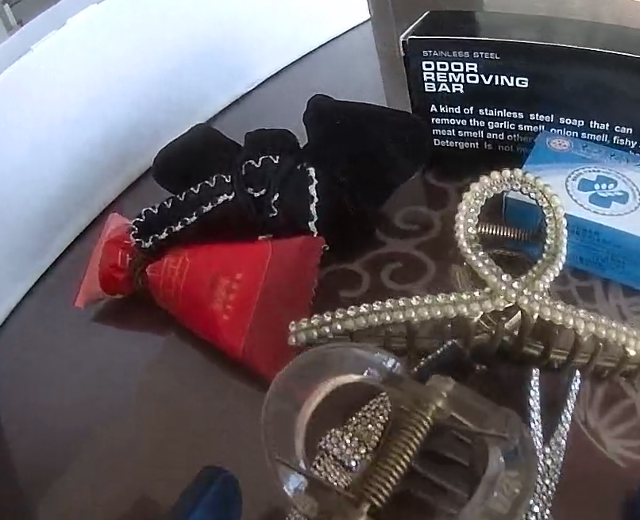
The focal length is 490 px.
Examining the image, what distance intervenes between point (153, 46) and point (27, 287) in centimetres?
13.8

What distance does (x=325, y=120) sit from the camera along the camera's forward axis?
0.535ft

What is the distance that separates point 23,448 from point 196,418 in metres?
0.089

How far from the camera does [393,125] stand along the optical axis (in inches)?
6.39

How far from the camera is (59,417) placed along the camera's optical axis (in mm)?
167

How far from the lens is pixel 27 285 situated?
8.93 inches

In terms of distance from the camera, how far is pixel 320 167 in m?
0.157

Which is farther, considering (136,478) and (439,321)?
(136,478)

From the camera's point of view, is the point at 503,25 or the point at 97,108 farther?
the point at 97,108

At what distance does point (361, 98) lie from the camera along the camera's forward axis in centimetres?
25.2

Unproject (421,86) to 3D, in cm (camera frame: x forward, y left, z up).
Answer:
(17.0, -3.4, 6.4)

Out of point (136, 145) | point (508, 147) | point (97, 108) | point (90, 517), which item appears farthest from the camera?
point (136, 145)

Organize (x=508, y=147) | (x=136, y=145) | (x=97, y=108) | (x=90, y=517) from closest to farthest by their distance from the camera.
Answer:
(x=90, y=517)
(x=508, y=147)
(x=97, y=108)
(x=136, y=145)

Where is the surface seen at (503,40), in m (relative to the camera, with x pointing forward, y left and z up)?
(0.147, -0.057, 0.077)

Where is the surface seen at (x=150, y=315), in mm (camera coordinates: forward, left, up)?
(186, 68, -20)

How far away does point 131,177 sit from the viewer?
0.257 metres

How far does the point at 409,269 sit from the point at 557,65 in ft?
0.287

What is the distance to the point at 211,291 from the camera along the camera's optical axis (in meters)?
0.148

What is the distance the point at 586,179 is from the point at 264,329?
111mm

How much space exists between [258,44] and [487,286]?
23.5 centimetres

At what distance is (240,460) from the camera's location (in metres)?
0.132

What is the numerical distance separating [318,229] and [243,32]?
178 millimetres

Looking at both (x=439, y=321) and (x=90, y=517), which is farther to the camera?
(x=90, y=517)
